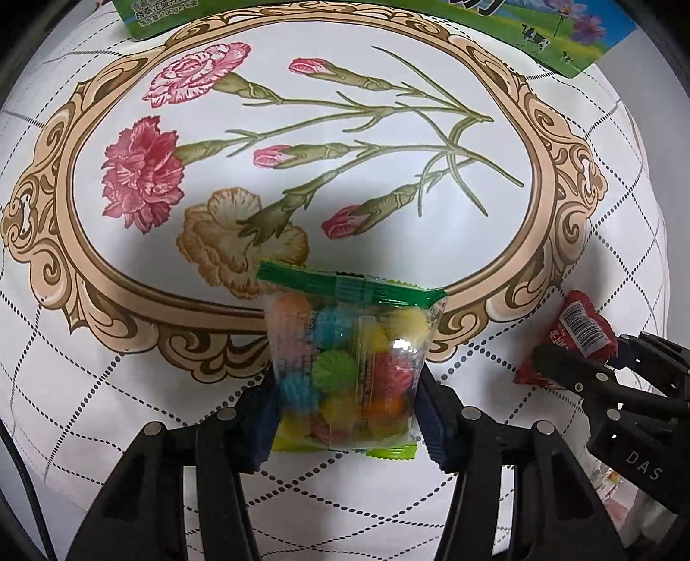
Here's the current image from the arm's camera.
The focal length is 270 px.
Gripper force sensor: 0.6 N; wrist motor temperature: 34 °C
Work out how far the point at (396, 154) is from the camera's viewpoint.

90 mm.

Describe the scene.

A black gripper is positioned around a clear packet of colorful balls on a white surface with a dotted diamond pattern. The surface is printed with pink and tan flowers inside an ornate oval frame. A small red packet lies to the right, and part of a green box shows at the top.

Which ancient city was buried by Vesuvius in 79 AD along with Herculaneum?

Pompeii was buried by the eruption of Mount Vesuvius in 79 AD.

Tell me the distance from the camera to the white tablecloth near (301, 129).

83 mm.

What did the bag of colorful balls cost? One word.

Unknown

How much distance lies between the point at (268, 194) and the white tablecloth near (301, 129), point to point?

27 mm.

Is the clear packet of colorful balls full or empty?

It is full of colorful balls.

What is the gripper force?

The gripper force reads 0.6 N.

